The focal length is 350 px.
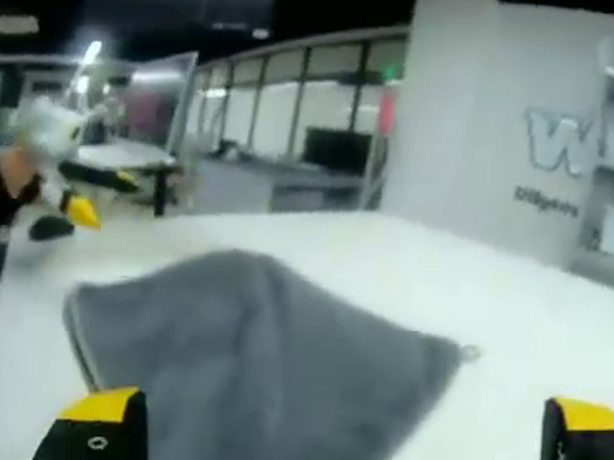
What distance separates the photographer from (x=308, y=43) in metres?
4.399

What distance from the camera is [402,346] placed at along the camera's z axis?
350 millimetres

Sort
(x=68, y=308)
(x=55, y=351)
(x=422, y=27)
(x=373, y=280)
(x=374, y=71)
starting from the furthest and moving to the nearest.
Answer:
(x=374, y=71) → (x=422, y=27) → (x=373, y=280) → (x=68, y=308) → (x=55, y=351)

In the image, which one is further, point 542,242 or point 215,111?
point 215,111

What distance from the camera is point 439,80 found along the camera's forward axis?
2.680 metres

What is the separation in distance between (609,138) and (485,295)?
1.852 meters

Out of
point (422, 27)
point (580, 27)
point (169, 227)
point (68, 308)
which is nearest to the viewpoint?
point (68, 308)

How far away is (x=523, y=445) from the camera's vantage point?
0.712 ft

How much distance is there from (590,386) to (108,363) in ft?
1.705

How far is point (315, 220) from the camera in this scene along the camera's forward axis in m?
0.967

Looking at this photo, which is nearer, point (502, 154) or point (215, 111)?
point (502, 154)

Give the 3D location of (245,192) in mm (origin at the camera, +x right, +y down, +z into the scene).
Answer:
(-464, -282, 2637)

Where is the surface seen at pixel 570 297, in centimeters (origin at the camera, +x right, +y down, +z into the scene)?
(58.8, 14.8, 62.3)

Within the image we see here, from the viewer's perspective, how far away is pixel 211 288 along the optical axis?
41.7 centimetres

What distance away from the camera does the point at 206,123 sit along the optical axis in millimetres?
5872

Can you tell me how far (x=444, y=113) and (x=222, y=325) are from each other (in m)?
2.857

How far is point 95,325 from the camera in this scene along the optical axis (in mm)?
292

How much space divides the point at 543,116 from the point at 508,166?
499mm

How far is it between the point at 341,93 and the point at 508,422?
171.78 inches

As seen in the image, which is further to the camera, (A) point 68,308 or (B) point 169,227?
(B) point 169,227

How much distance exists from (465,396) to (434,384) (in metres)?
0.042

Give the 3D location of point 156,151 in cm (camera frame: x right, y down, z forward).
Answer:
(-35.1, -18.3, 75.4)

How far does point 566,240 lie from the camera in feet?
6.764
